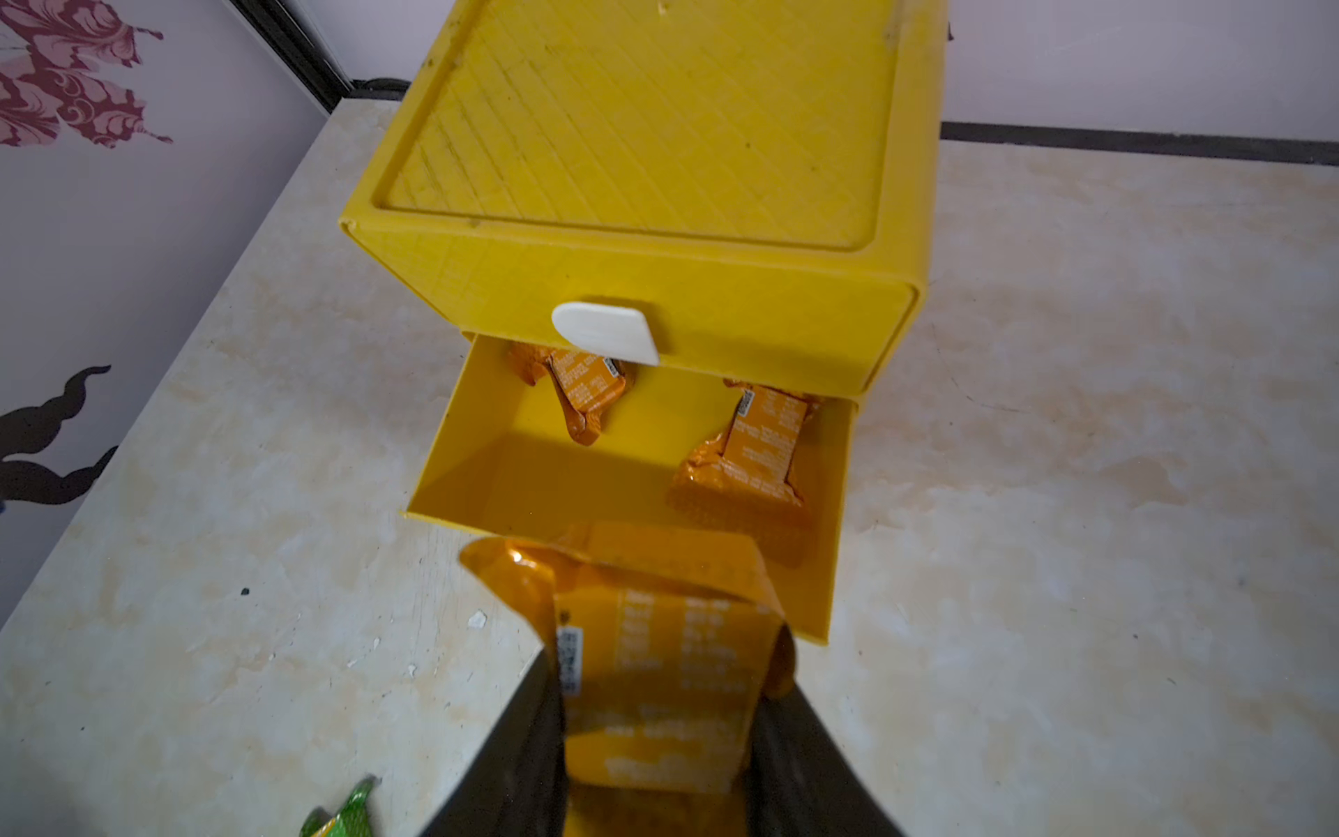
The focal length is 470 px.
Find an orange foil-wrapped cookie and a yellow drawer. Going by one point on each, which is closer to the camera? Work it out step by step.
Orange foil-wrapped cookie: at (593, 379), depth ≈ 26.4 cm
Yellow drawer: at (671, 158), depth ≈ 14.9 cm
Depths: 14.9 < 26.4
Closer: yellow drawer
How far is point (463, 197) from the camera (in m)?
0.161
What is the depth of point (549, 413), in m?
0.280
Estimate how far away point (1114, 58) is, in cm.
35.1
